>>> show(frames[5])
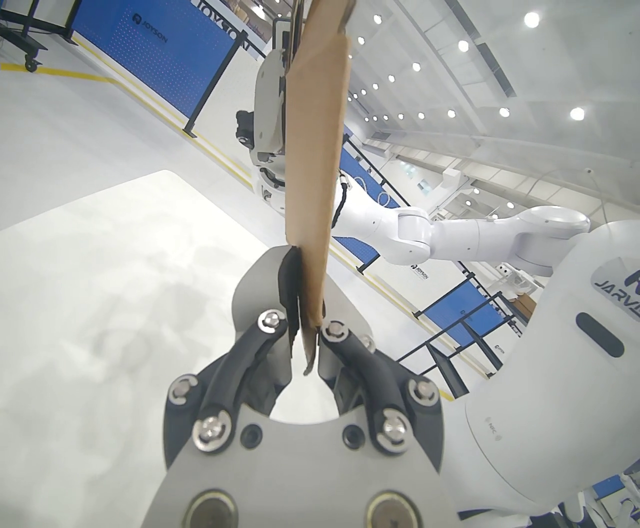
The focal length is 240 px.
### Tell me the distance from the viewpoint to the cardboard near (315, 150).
8 cm.

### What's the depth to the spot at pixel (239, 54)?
231 cm.

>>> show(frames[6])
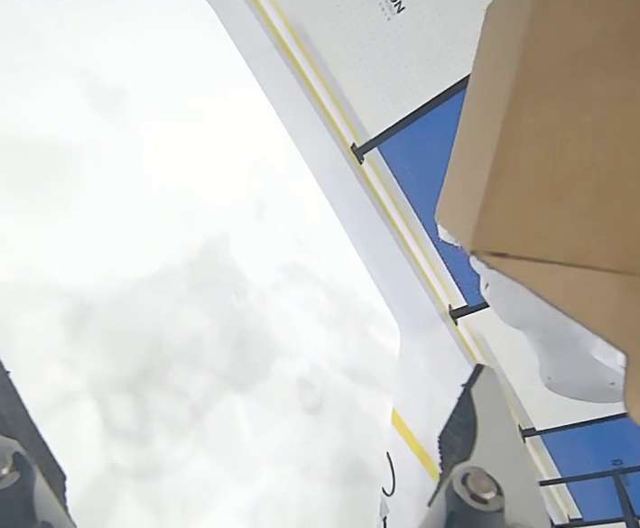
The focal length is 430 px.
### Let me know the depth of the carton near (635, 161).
11 cm.

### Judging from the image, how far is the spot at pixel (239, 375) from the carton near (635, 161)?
31 cm.

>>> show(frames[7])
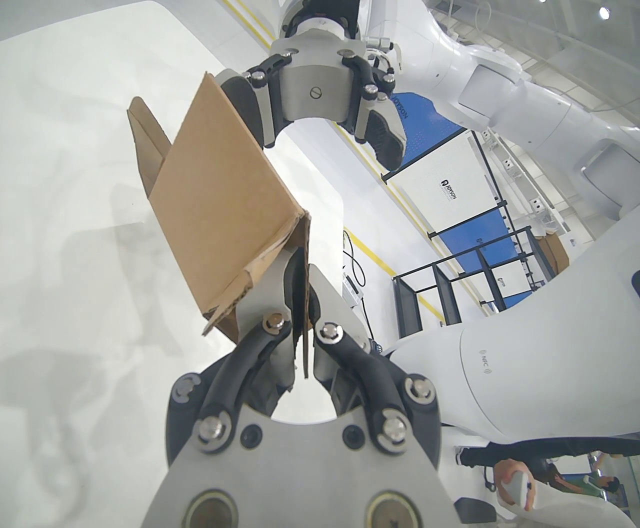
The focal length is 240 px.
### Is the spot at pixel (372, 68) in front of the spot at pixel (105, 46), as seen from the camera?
Yes.

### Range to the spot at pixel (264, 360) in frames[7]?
8 cm.

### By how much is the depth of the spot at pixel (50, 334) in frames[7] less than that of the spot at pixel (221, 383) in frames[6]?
16 cm.

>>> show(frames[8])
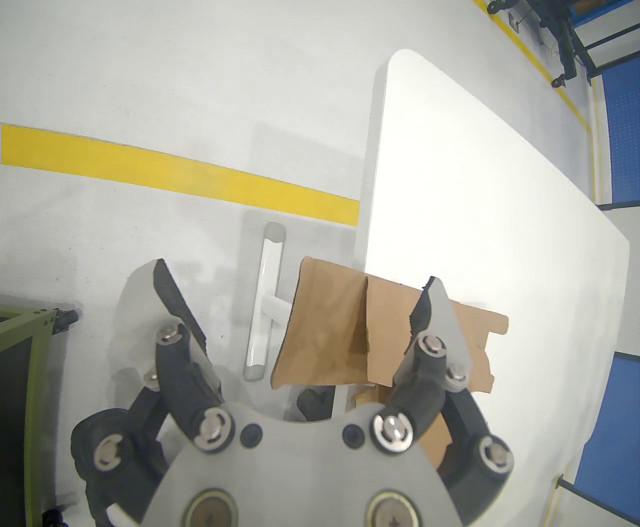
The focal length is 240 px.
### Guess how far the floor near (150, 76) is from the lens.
62 cm.

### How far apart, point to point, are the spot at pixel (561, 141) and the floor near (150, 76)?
286 cm.

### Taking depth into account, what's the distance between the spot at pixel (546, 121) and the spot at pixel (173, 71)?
249 cm.

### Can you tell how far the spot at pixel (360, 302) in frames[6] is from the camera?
67 cm.

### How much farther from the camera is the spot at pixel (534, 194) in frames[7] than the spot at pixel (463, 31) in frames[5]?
61 cm.

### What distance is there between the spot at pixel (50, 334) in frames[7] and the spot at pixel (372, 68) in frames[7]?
30 cm.

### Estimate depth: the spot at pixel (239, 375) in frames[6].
36 cm.

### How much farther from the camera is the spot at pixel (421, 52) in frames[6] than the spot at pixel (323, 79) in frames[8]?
195 cm.

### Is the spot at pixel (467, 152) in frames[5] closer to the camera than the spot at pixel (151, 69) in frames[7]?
No.

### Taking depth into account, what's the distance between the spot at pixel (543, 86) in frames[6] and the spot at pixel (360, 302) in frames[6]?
57 cm.

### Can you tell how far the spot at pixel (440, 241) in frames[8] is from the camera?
19 cm.

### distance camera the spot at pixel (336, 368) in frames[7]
8 cm.

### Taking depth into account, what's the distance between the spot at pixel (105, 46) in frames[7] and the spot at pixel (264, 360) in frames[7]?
47 cm.

